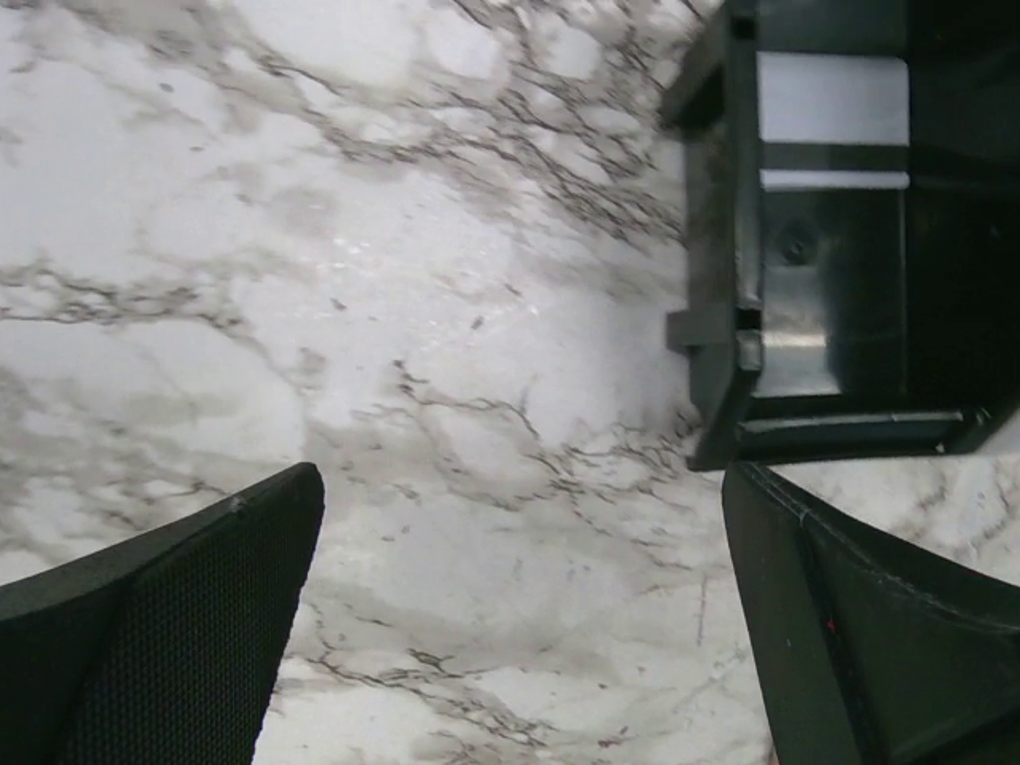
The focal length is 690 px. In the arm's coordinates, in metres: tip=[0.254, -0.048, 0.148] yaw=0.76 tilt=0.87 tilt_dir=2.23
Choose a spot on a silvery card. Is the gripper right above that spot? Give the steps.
Silvery card: at (831, 120)
Where the gripper would land: (495, 432)
Gap right in the picture ≈ 0.140 m
Gap up in the picture ≈ 0.130 m
Picture right, in the arm's axes = (cos(yaw), sin(yaw)) = (cos(0.76), sin(0.76)) = (0.725, 0.689)
Picture up, in the arm's axes = (-sin(yaw), cos(yaw)) = (-0.689, 0.725)
Move = gap right × picture right + gap up × picture up = 0.140 × (0.725, 0.689) + 0.130 × (-0.689, 0.725) = (0.012, 0.191) m
Goal = tip + move = (0.254, -0.048) + (0.012, 0.191) = (0.266, 0.143) m
Distance to move = √(0.012² + 0.191²) = 0.191 m
Lined up (within 0.02 m)? 0.191 ≥ 0.02, so no
